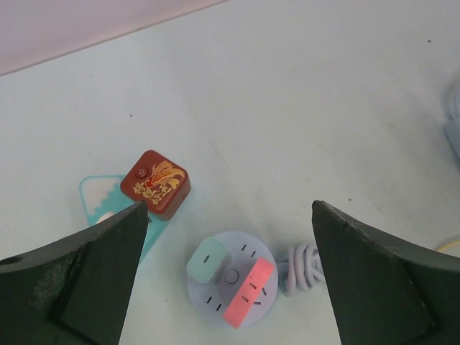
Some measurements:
Q: Sweeping the gripper from the image's right edge toward its left edge, which object does it meet first, the dark red cube near (155,183) or the pink block near (249,292)?
A: the pink block
Q: If you packed items into a bag while scanning the picture left to right, would the dark red cube near (155,183) go in after the pink block near (249,292)?
A: no
